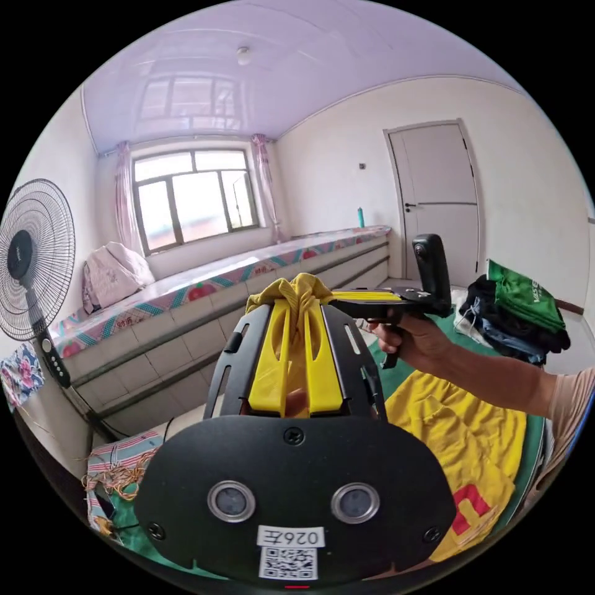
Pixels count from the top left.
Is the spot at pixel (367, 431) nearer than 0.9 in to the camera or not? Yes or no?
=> No
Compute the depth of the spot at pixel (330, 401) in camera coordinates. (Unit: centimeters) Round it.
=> 6 cm
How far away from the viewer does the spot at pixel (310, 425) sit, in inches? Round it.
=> 2 in
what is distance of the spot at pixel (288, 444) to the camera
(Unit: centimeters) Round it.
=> 4 cm
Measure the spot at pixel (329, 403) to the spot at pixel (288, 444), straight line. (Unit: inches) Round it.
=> 1 in
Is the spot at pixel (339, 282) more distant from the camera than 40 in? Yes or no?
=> Yes
